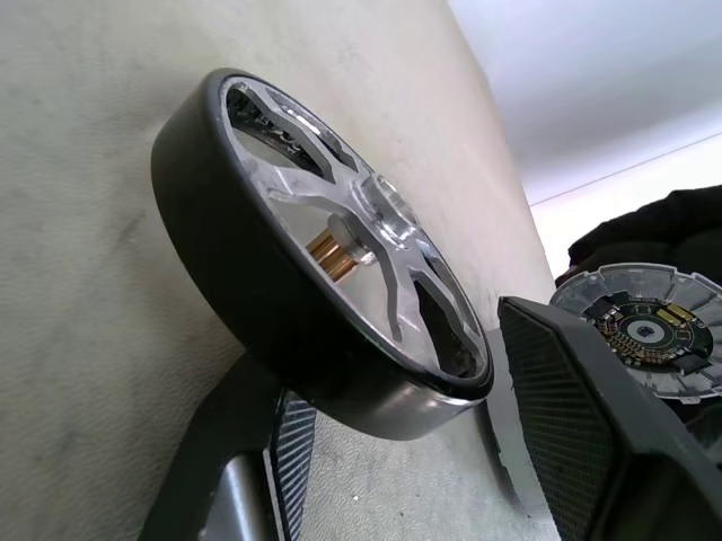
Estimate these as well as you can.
Prompt: Which object lies further away from the lens, the surface at (339, 408) or the surface at (530, 445)?
Response: the surface at (530, 445)

Prompt: whats closer to the camera the surface at (300, 156) or the surface at (40, 269)
Response: the surface at (40, 269)

Prompt: Tell me the distance from the viewpoint to the surface at (325, 469).
Response: 9.0 cm

Prompt: Camera distance of the surface at (53, 95)?
Response: 7.1 cm

